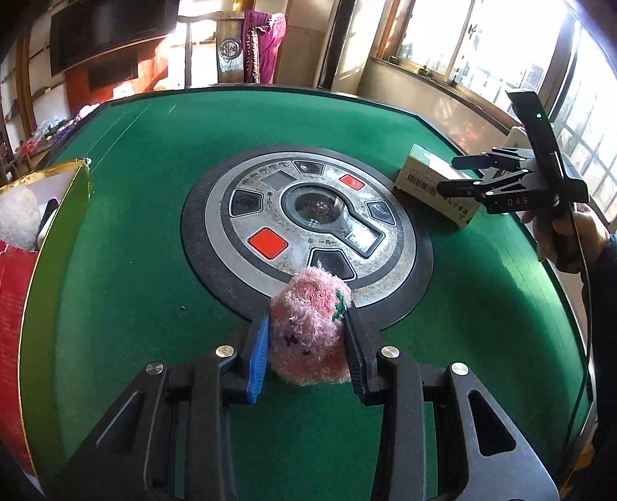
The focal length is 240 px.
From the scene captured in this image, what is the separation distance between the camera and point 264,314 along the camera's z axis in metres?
0.103

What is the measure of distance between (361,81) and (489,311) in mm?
2068

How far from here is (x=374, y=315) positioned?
153 mm

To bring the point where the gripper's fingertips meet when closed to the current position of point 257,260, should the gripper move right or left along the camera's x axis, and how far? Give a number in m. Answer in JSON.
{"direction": "left", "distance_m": 0.033}

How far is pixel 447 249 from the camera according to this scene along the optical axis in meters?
0.212

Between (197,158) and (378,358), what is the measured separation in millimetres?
255

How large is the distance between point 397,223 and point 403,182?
0.064 m

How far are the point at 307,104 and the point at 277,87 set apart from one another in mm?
108

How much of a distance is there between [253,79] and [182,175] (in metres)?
0.960

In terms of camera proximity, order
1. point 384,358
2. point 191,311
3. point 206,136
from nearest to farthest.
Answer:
point 384,358 → point 191,311 → point 206,136

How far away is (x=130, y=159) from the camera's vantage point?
0.214m

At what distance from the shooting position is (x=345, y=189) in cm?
23.4

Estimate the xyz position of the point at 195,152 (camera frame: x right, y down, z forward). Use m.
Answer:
(-0.128, -0.116, 0.238)

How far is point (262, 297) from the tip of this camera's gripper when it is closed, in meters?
0.032

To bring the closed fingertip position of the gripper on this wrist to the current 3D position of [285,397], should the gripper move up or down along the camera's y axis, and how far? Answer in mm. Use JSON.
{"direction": "down", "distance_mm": 45}

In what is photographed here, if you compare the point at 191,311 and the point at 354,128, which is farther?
the point at 354,128

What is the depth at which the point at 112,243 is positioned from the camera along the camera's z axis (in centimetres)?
14.5

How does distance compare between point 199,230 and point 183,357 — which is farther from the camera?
point 199,230

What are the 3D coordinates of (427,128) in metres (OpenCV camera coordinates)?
(0.318, -0.324, 0.503)

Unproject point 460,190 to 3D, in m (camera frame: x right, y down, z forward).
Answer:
(0.156, -0.062, 0.198)

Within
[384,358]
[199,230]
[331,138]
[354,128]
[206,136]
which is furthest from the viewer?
[354,128]

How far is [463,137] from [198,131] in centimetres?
133.7

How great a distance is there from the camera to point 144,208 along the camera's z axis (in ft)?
0.571

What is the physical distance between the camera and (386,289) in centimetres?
16.8

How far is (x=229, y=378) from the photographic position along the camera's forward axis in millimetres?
68

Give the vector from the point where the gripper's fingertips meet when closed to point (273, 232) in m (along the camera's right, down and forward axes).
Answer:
(-0.025, -0.049, 0.050)
